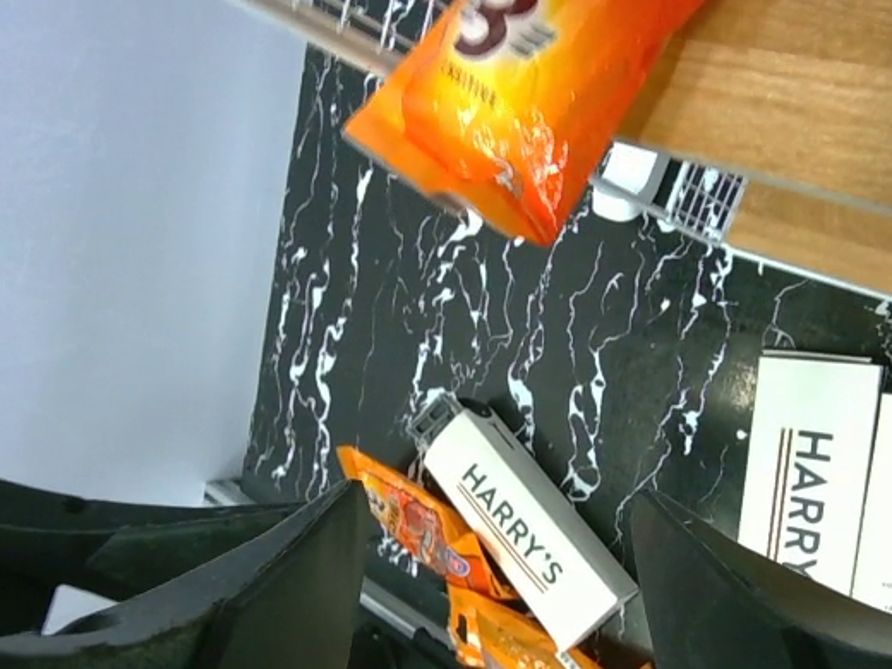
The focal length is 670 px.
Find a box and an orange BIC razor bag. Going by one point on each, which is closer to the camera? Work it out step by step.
Box: at (560, 566), depth ≈ 42.4 cm
Orange BIC razor bag: at (500, 115), depth ≈ 14.5 cm
Comparison: 14.5 < 42.4
Answer: orange BIC razor bag
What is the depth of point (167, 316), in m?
0.652
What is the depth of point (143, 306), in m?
0.632
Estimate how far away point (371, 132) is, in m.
0.162
